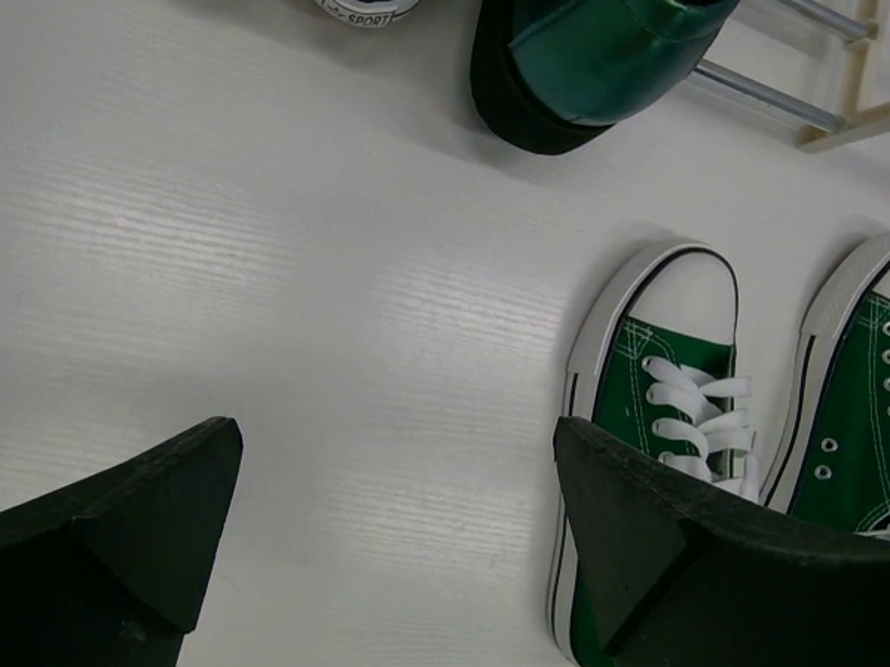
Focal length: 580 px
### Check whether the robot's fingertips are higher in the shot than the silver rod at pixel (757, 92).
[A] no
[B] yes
A

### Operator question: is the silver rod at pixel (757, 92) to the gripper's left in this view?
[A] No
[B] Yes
A

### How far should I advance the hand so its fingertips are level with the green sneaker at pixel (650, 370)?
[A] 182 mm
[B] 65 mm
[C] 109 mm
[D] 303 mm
C

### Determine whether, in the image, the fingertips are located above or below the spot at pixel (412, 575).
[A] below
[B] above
B

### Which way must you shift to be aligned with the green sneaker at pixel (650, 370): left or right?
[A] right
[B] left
A

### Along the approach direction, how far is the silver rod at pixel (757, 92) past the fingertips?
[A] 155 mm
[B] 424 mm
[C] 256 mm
C

